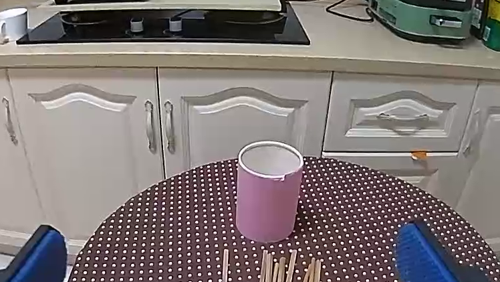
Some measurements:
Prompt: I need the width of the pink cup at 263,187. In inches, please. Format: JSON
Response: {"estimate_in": 2.9}

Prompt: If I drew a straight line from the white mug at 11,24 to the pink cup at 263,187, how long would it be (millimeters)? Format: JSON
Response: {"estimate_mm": 835}

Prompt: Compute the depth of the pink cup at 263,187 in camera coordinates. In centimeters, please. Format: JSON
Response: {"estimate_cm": 47.0}

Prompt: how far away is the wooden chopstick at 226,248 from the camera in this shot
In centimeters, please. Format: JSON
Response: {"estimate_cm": 49.8}

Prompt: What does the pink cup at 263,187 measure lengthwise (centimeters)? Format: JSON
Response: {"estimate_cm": 13.0}

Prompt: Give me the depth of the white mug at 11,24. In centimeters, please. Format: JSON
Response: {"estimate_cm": 95.1}

